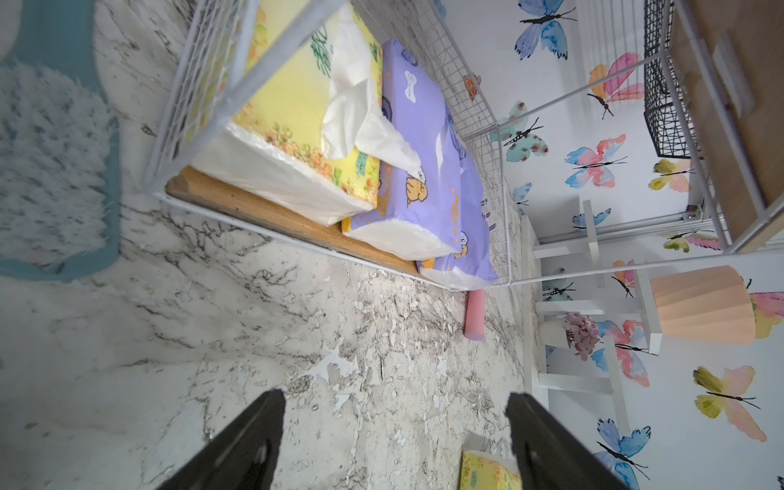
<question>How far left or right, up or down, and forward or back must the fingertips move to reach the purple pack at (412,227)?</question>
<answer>Right 1.1 centimeters / up 1.7 centimeters / forward 10.8 centimeters</answer>
